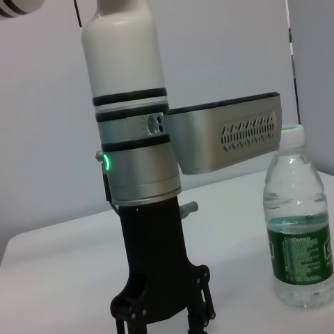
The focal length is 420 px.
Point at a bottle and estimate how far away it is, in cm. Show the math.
Position in the image: (299, 220)
Opposite edges: (285, 126), (308, 308)
Span in the image = sqrt((308 - 285)^2 + (308 - 126)^2) = 183 px
Actual span ≈ 17.6 cm
Depth = focal length * actual span / span in the image = 420 * 17.6 / 183 = 40.4 cm
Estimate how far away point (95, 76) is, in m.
0.30
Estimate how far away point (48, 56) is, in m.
0.76
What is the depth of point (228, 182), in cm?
85.5
